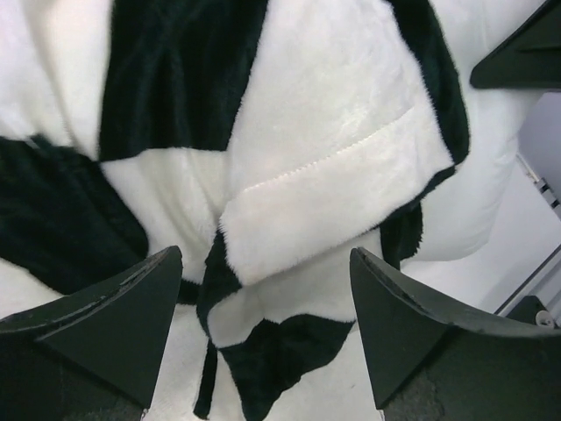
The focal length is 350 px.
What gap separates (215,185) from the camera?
190 millimetres

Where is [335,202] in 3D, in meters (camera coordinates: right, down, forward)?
(0.029, -0.006, 0.176)

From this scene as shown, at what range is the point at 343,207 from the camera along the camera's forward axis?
17.6 centimetres

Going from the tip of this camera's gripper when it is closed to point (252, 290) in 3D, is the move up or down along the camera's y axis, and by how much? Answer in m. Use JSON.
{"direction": "down", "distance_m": 0.034}

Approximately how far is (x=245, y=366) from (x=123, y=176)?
176mm

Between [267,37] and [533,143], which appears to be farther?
[533,143]

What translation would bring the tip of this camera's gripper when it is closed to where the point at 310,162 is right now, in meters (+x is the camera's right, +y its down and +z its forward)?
(0.022, -0.044, 0.030)

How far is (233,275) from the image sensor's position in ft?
0.610

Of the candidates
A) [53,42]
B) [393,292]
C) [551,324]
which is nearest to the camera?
[393,292]

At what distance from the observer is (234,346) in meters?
0.247

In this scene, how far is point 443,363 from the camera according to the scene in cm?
6.5

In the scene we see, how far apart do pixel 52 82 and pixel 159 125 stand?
0.053 m

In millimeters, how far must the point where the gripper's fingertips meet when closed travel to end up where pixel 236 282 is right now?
47

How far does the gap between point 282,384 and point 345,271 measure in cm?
13.9

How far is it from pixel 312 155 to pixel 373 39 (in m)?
0.067

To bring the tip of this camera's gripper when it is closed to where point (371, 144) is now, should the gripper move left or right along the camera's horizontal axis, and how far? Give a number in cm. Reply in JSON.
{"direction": "right", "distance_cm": 5.3}

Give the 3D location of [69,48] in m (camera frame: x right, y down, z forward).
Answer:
(-0.101, -0.080, 0.165)

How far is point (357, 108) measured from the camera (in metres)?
0.177

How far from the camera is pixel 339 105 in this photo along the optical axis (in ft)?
0.577

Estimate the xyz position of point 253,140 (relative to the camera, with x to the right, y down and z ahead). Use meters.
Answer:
(-0.013, -0.039, 0.181)

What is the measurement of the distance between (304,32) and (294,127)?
0.046 meters

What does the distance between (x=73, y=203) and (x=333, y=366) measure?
0.326 metres

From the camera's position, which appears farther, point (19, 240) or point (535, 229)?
point (535, 229)

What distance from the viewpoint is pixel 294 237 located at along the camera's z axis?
0.183 metres

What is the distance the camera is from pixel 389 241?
0.220 meters

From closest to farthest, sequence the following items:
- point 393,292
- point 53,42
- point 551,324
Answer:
point 393,292 → point 53,42 → point 551,324

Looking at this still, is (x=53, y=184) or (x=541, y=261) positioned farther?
(x=541, y=261)
